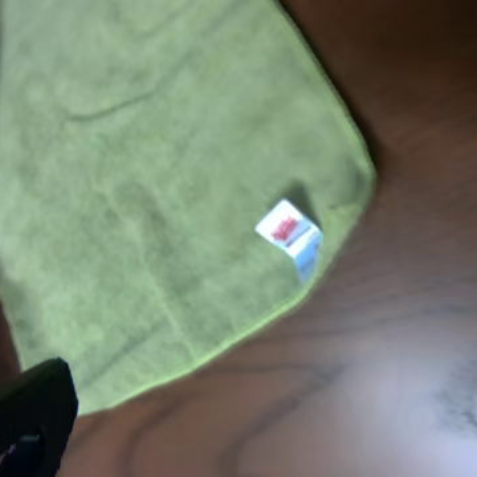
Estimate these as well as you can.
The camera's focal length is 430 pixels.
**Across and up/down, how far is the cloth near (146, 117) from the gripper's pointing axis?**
74 millimetres left, 33 millimetres up

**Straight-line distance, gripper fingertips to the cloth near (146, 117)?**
190 millimetres

